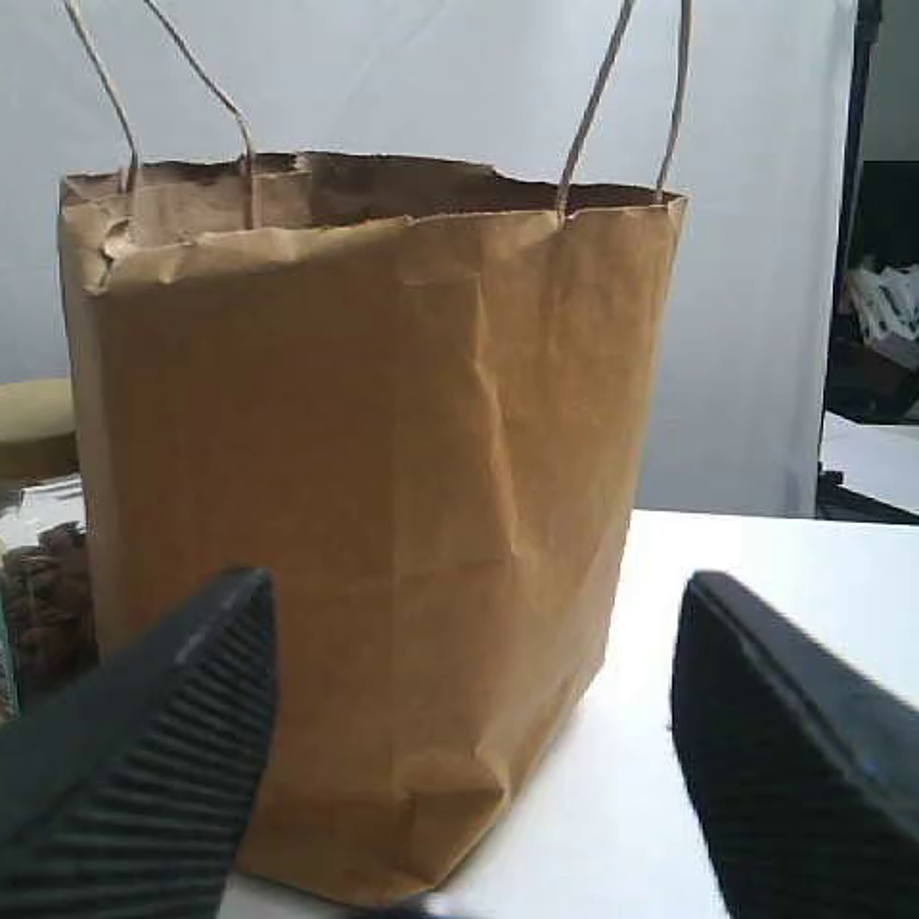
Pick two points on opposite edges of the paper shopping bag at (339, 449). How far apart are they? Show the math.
Actual size ≈ 32.1 cm
Endpoints: (282, 883), (378, 156)
Size in pixels = √((378 − 282)² + (883 − 156)²) = 733 px
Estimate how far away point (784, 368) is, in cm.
88.0
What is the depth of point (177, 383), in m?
0.281
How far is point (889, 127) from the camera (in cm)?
336.3
